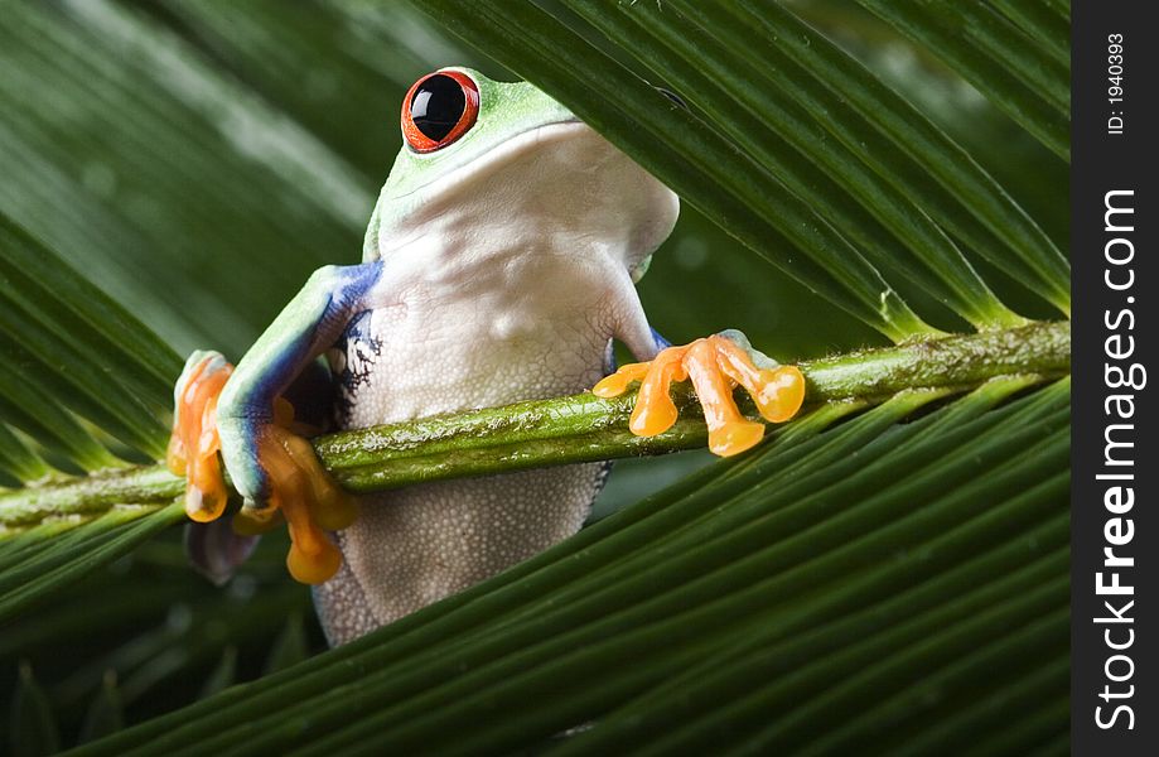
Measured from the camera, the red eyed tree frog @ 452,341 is 139 mm away.
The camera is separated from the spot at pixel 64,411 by 139 mm.
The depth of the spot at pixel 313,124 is 179 mm.
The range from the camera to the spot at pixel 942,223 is 114 mm.
